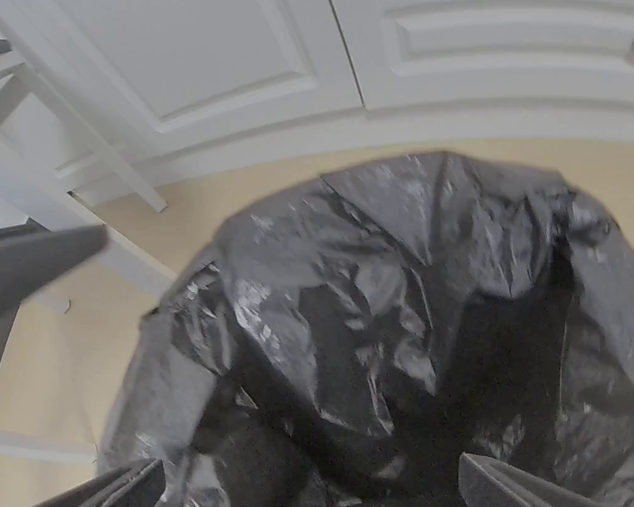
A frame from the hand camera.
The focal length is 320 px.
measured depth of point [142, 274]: 282 mm.
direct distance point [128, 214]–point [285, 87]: 491 mm.
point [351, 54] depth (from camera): 376 mm.
